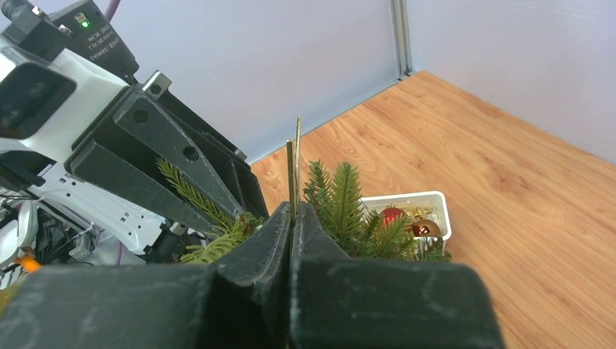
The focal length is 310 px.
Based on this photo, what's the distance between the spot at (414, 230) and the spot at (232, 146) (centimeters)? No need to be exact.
41 centimeters
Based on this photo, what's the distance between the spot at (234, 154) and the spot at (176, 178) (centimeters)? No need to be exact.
6 centimeters
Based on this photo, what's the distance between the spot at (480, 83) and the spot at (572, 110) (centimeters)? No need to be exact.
21 centimeters
